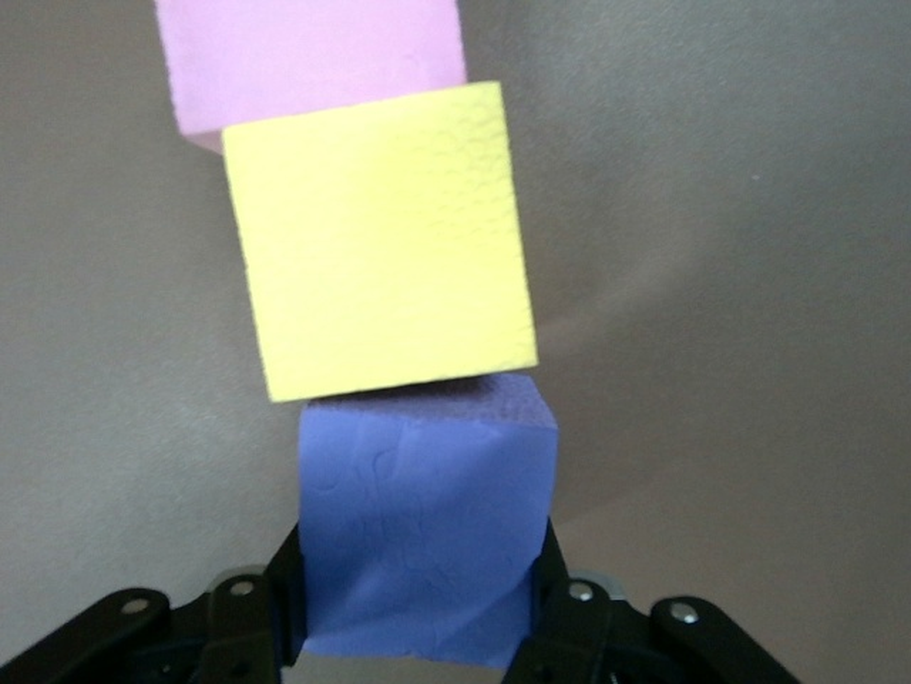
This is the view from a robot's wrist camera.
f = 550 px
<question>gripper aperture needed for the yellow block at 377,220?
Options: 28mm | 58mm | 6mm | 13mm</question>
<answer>58mm</answer>
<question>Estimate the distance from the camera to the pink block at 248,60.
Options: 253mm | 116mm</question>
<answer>116mm</answer>
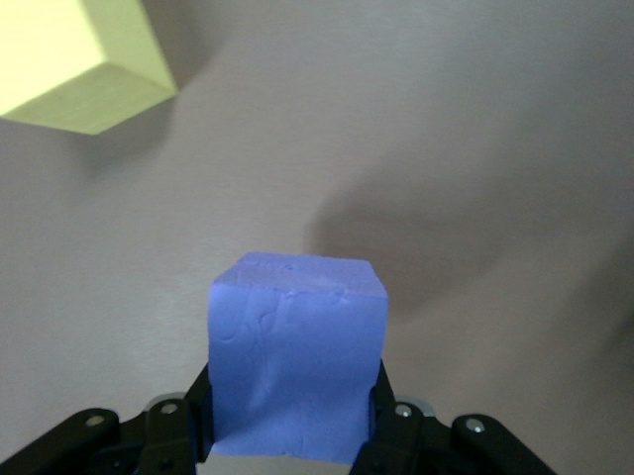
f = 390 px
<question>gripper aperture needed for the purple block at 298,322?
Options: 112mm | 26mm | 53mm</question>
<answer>53mm</answer>
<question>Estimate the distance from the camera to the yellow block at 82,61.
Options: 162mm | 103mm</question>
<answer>162mm</answer>
